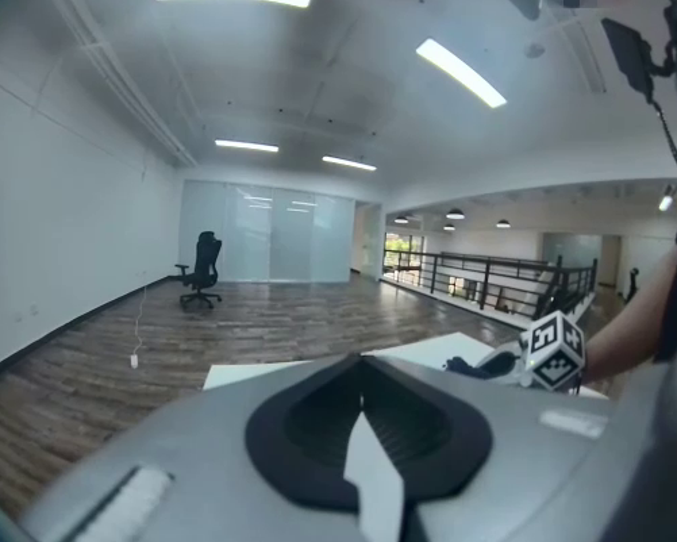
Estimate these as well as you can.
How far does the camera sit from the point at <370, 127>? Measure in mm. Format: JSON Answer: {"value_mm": 3588}
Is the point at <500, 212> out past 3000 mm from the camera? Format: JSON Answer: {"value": true}
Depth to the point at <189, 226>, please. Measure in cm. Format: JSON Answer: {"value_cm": 396}
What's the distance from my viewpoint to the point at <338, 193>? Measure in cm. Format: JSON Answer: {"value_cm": 496}
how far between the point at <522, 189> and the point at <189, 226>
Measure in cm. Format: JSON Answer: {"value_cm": 629}
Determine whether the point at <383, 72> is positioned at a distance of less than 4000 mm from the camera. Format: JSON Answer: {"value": true}
